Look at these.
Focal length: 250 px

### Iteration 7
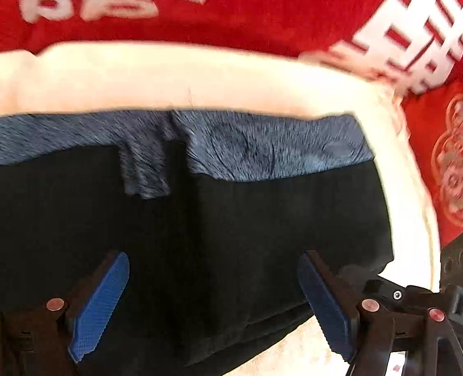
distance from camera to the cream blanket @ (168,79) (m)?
0.220
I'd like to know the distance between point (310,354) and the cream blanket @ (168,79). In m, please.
0.325
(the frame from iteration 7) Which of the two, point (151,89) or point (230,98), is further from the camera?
point (230,98)

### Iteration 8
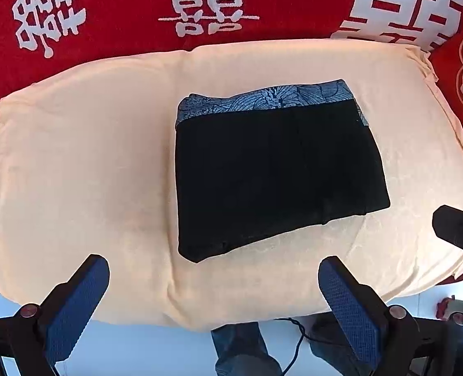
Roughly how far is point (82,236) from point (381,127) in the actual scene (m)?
0.582
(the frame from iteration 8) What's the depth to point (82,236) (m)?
0.377
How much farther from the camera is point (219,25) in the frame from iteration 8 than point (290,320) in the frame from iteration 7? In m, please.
0.273
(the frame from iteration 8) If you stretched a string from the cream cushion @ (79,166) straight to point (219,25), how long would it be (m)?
0.390
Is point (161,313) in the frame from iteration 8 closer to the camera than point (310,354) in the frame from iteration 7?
Nope
